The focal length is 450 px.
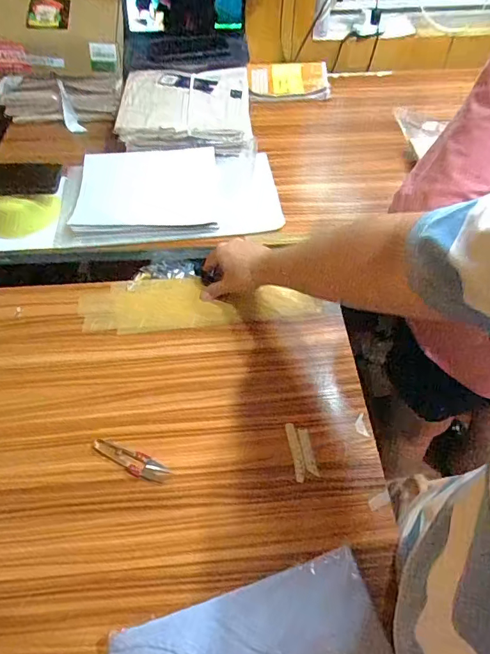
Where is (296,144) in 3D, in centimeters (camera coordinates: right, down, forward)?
(10.9, -38.8, 95.4)

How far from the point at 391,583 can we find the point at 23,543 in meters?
0.41

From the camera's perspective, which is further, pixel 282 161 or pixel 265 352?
pixel 282 161

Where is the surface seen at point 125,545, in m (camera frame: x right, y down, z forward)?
(-0.135, 0.247, 0.507)

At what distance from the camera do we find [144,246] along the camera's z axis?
78.8 cm

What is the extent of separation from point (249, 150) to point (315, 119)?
209 mm

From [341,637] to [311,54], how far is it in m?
1.18

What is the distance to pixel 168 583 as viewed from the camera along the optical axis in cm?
48.3

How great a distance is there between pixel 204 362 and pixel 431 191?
0.36 m

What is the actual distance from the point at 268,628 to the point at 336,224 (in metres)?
0.63

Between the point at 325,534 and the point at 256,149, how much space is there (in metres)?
0.74

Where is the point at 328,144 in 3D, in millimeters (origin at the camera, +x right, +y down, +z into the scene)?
(179, -389, 960)

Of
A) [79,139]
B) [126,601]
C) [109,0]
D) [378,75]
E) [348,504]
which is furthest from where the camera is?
[378,75]

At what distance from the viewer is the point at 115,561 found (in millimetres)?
497

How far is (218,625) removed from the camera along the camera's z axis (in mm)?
422

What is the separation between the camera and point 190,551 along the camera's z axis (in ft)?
1.65

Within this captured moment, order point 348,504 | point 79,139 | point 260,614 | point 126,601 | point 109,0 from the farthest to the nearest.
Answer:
point 79,139
point 109,0
point 348,504
point 126,601
point 260,614

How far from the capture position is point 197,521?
1.709 ft

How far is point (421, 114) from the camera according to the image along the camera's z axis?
1.00 m

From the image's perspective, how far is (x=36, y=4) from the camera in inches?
34.42

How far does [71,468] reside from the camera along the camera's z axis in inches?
21.75

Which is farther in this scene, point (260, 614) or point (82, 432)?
point (82, 432)

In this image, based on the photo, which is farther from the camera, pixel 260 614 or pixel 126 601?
pixel 126 601
